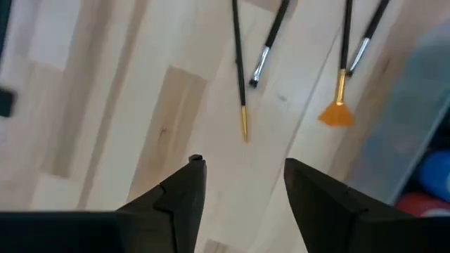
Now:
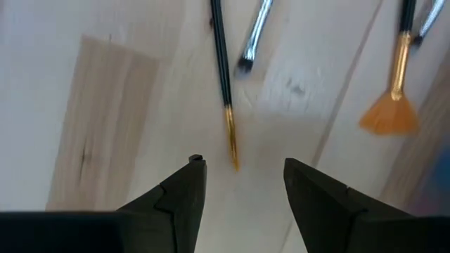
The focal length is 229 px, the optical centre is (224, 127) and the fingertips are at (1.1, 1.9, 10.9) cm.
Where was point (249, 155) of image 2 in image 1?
[254, 134]
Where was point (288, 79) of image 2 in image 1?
[277, 92]
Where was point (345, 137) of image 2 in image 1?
[310, 126]
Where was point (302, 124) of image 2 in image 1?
[285, 117]
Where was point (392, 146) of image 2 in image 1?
[338, 133]
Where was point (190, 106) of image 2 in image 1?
[223, 105]
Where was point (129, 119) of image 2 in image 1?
[189, 111]
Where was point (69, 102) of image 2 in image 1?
[157, 101]
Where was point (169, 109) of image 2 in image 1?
[211, 107]
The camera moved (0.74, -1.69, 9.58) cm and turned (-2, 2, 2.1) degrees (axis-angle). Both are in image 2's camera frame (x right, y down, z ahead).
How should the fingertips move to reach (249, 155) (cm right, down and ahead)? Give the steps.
Match in image 1: (254, 134)
Lens distortion: small
Without the rotation = (254, 134) rotated by (2, -2, -2.1) degrees = (246, 125)
Parallax in y = 125 - 155 = -30 px
Pixels from centre = 125 - 127 = -2 px
Depth = (focal length * move down - pixels from centre * move ahead) / parallax = (229 * (-1.69) - (-2) * 9.58) / (-30) = (-387.01 - (-19.16)) / (-30) = -367.85 / (-30) = 12.3 cm
Right of the camera = (x - centre x) * depth / focal length = (249 - 224) * 12.3 / 229 = 1.3 cm
Down from the camera = (y - centre y) * depth / focal length = (155 - 127) * 12.3 / 229 = 1.5 cm
Offset = (right, down, depth) - fingertips = (1.3, 1.5, 12.3) - (1.1, 1.9, 10.9) = (0.2, -0.4, 1.4) cm
Between the fingers? maybe
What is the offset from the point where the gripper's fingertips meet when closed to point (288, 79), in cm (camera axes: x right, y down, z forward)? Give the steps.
Match in image 1: (277, 92)
Lens distortion: small
Without the rotation = (277, 92) rotated by (2, -2, -2.1) degrees = (267, 82)
Parallax in x = 267 - 288 = -21 px
Pixels from centre = 267 - 224 = 43 px
Depth = (focal length * move right - pixels from centre * move ahead) / parallax = (229 * 0.74 - 43 * 9.58) / (-21) = (169.46 - 411.94) / (-21) = -242.48 / (-21) = 11.5 cm
Right of the camera = (x - centre x) * depth / focal length = (288 - 224) * 11.5 / 229 = 3.2 cm
Down from the camera = (y - centre y) * depth / focal length = (79 - 127) * 11.5 / 229 = -2.4 cm
Offset = (right, down, depth) - fingertips = (3.2, -2.4, 11.5) - (1.1, 1.9, 10.9) = (2.1, -4.3, 0.6) cm
Between the fingers? no
